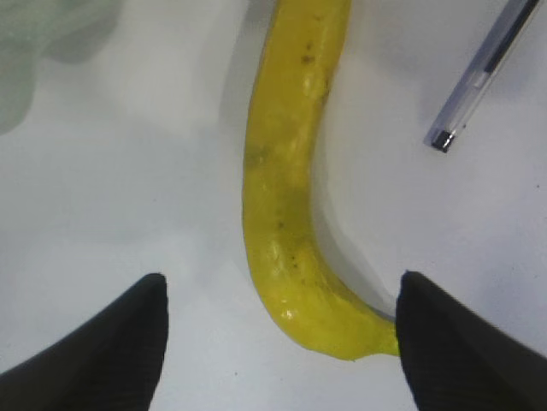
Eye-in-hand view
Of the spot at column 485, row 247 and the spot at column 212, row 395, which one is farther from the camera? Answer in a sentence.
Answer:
For the spot at column 212, row 395 versus the spot at column 485, row 247, the deeper object is the spot at column 212, row 395.
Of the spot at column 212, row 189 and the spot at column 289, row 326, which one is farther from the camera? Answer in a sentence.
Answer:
For the spot at column 289, row 326 versus the spot at column 212, row 189, the deeper object is the spot at column 212, row 189.
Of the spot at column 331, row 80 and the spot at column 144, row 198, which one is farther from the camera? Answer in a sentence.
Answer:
For the spot at column 144, row 198 versus the spot at column 331, row 80, the deeper object is the spot at column 144, row 198.
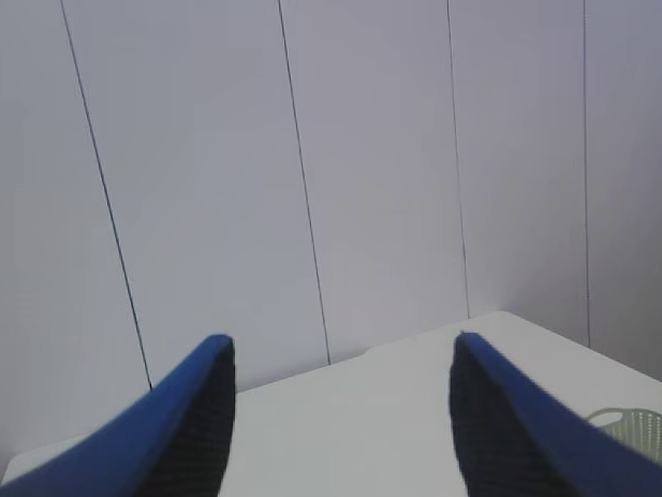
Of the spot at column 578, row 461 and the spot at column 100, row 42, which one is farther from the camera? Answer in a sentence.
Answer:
For the spot at column 100, row 42 versus the spot at column 578, row 461, the deeper object is the spot at column 100, row 42.
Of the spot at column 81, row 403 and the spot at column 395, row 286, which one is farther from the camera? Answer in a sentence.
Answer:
For the spot at column 395, row 286 versus the spot at column 81, row 403, the deeper object is the spot at column 395, row 286.
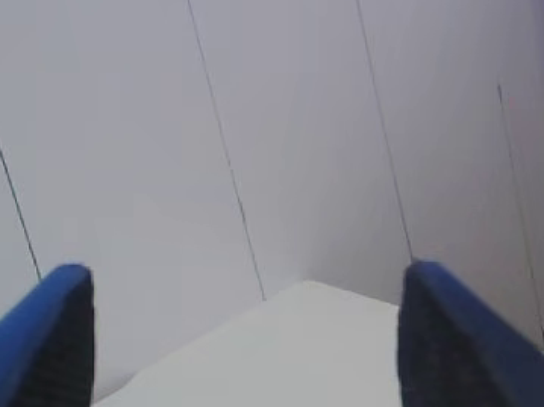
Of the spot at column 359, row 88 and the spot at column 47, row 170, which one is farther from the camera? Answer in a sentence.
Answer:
For the spot at column 47, row 170 versus the spot at column 359, row 88, the deeper object is the spot at column 359, row 88.
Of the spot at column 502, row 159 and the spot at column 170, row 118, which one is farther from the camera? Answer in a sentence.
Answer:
For the spot at column 170, row 118 versus the spot at column 502, row 159, the deeper object is the spot at column 502, row 159.
